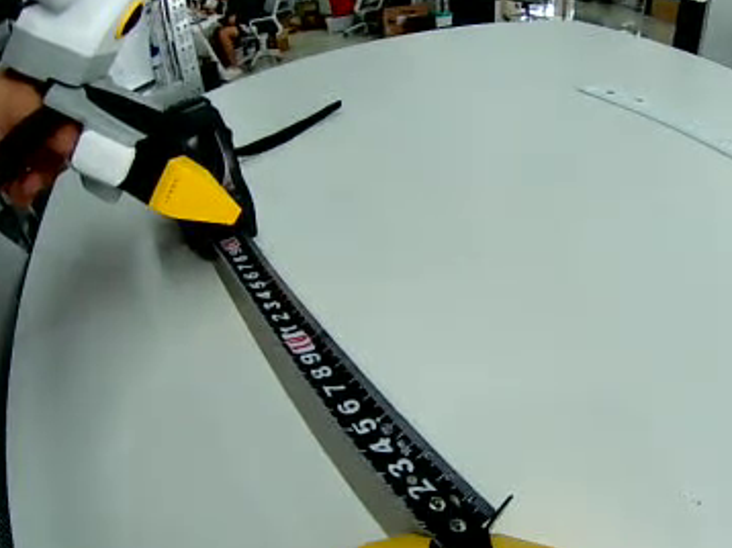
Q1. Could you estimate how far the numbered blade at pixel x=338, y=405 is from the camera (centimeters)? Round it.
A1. 15

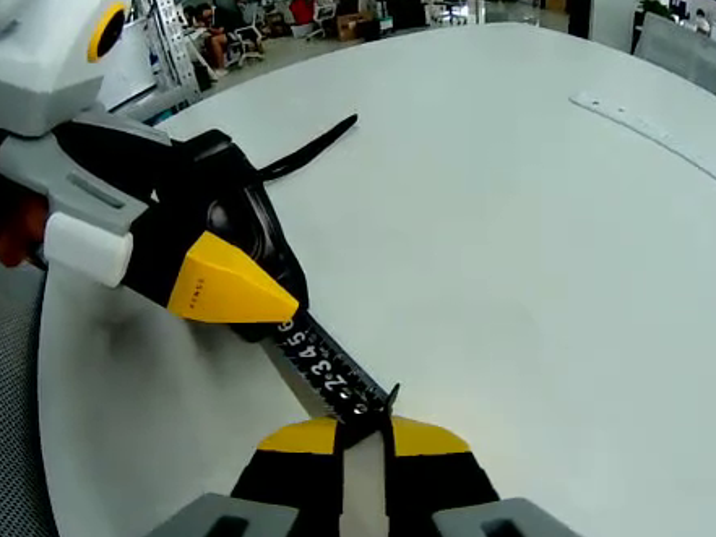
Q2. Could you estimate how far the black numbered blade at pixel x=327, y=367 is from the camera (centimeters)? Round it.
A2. 13

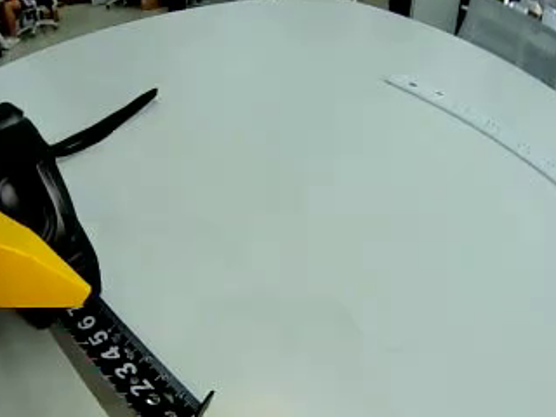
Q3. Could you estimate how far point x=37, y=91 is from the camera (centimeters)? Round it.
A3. 33

